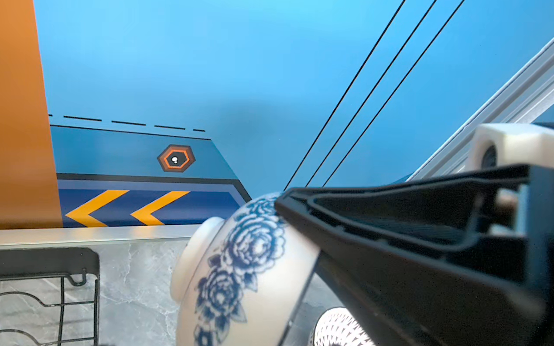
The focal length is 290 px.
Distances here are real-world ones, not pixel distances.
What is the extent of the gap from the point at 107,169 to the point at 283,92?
223 millimetres

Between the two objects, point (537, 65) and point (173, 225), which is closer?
point (173, 225)

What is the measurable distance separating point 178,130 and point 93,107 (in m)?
0.091

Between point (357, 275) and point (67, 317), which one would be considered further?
point (67, 317)

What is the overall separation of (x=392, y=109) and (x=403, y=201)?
0.354 meters

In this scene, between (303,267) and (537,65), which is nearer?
(303,267)

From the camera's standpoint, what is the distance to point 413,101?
444 mm

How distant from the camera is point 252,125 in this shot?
364 mm

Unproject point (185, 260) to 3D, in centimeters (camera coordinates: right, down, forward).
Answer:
(-4.7, 4.2, 14.0)

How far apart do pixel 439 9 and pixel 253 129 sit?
22.3 centimetres

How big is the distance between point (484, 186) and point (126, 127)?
0.300 m

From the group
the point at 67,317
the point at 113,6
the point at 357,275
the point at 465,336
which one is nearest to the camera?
the point at 465,336

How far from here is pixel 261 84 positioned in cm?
32.9

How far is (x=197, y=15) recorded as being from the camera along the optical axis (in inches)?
9.99

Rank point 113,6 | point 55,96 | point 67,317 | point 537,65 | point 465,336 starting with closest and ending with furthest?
point 465,336 → point 113,6 → point 55,96 → point 67,317 → point 537,65

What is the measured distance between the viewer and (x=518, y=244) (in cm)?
7.1

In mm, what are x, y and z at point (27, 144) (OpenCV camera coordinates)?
(-255, -29, 261)

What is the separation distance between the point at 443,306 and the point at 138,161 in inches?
13.14

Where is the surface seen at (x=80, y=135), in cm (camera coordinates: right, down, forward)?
(-20.7, -3.7, 28.0)

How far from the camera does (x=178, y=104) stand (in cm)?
30.4

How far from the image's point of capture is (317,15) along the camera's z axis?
0.301m

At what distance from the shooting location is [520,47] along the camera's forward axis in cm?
44.4

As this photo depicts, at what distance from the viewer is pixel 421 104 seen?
45.4 centimetres
